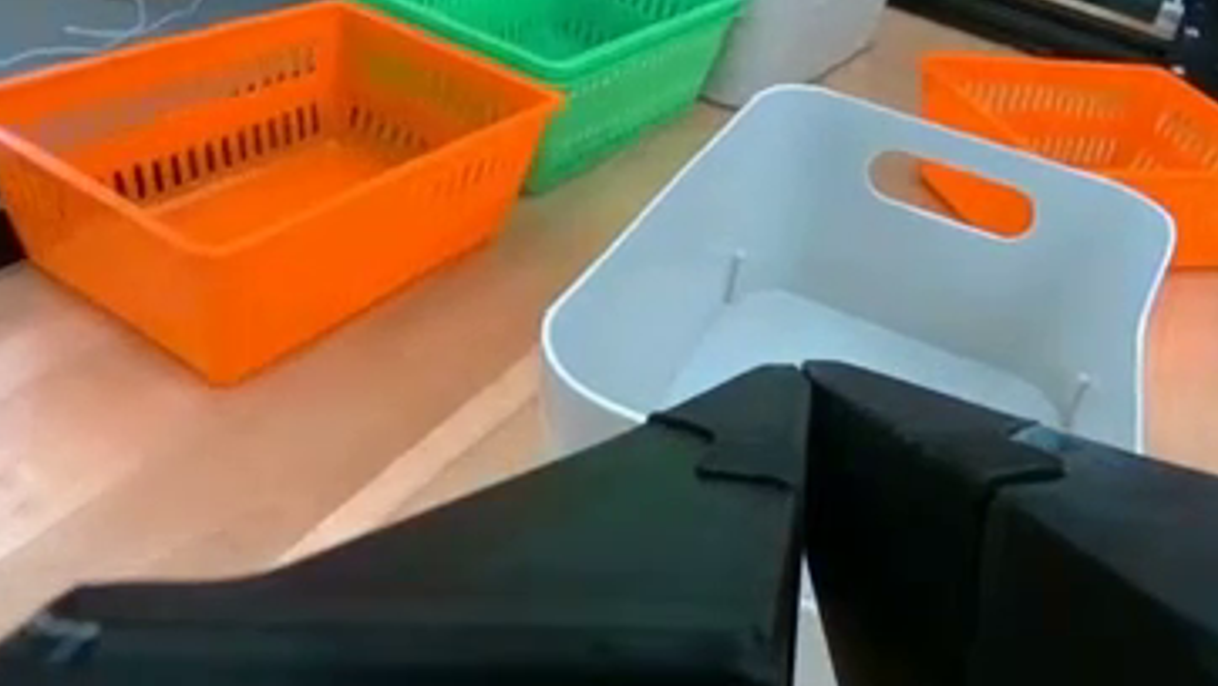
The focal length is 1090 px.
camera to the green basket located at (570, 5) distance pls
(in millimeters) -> 564
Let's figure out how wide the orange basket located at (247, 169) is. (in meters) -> 0.174
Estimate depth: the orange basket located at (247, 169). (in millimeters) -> 430
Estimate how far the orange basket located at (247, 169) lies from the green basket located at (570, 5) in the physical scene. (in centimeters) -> 19.8
